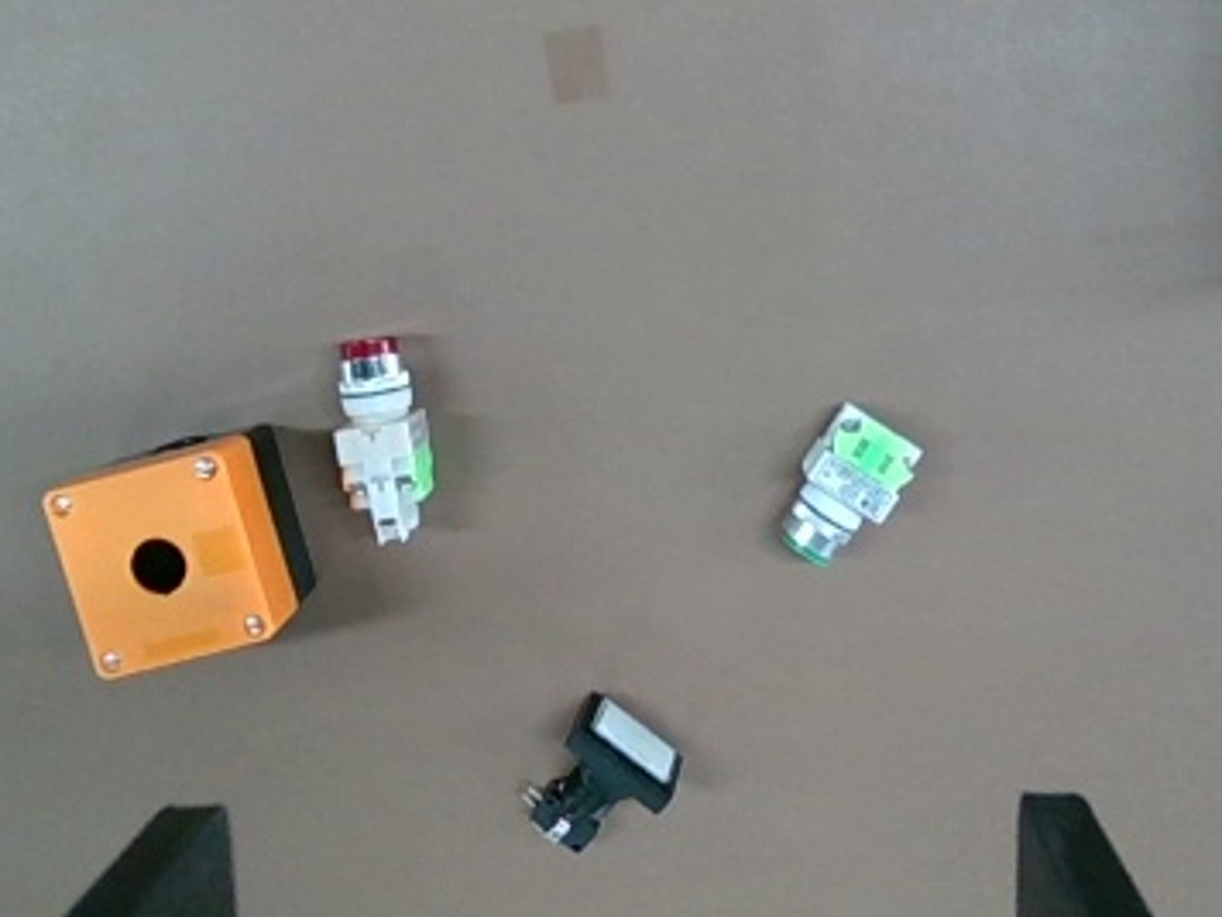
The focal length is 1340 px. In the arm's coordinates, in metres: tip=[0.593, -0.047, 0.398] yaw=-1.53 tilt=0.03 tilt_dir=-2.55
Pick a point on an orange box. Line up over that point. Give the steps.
Orange box: at (183, 554)
Going straight down, the gripper lands at: (677, 362)
Gap right in the picture ≈ -0.194 m
Gap up in the picture ≈ -0.063 m
Picture right, in the arm's axes = (cos(yaw), sin(yaw)) = (cos(-1.53), sin(-1.53)) = (0.041, -0.999)
Picture up, in the arm's axes = (-sin(yaw), cos(yaw)) = (0.999, 0.041)
Move = gap right · picture right + gap up · picture up = -0.194 · (0.041, -0.999) + (-0.063) · (0.999, 0.041) = (-0.071, 0.191) m
Goal = tip + move = (0.593, -0.047) + (-0.071, 0.191) = (0.522, 0.144) m
Length of the move = √((-0.071)² + 0.191²) = 0.204 m
Already lined up (within 0.02 m)? 0.204 ≥ 0.02, so no
